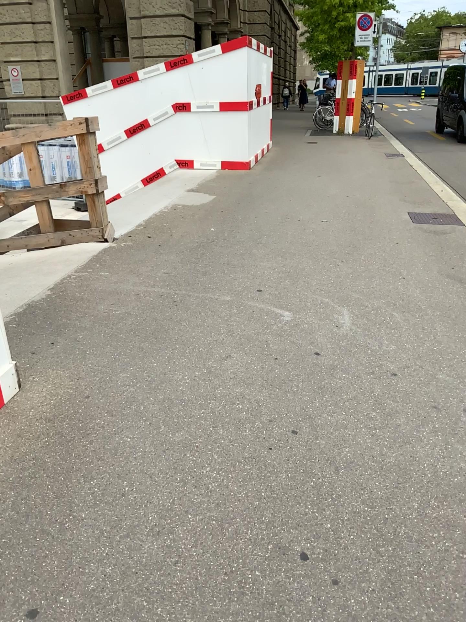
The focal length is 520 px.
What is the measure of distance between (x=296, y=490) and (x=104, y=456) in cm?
78

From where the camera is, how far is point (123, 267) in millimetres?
4180

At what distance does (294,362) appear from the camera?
2787 mm

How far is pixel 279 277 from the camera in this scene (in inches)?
157

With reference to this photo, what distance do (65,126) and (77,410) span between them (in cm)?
312

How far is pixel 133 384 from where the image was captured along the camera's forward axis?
259cm

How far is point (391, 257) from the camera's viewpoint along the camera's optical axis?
4418 millimetres

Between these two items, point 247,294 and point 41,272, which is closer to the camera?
point 247,294

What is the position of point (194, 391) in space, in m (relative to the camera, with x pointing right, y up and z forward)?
(-0.20, -0.40, 2.54)

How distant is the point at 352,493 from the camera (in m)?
1.90

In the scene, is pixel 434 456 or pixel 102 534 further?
pixel 434 456

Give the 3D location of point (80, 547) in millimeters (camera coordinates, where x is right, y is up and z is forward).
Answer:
(-501, -773, 1679)

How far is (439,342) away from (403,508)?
55.8 inches

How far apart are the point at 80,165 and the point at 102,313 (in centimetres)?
194

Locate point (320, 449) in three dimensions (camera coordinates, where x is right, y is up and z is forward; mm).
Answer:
(357, -579, 2131)

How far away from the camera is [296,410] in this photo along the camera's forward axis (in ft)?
7.82

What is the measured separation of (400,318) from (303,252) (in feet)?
4.66

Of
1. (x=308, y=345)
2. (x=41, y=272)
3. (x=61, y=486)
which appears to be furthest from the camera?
(x=41, y=272)

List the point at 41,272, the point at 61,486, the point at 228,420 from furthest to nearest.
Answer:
the point at 41,272 → the point at 228,420 → the point at 61,486

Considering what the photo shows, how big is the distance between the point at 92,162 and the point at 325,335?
288cm

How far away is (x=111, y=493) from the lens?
6.22 feet

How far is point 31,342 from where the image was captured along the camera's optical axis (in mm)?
2982

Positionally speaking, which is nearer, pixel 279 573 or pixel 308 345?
pixel 279 573
